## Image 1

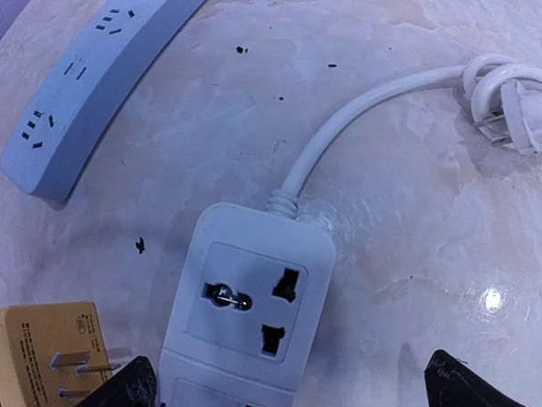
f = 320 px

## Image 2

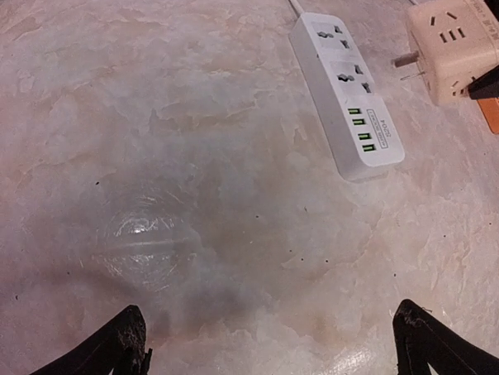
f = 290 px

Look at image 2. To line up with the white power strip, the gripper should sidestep right.
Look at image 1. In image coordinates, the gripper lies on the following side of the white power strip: right.
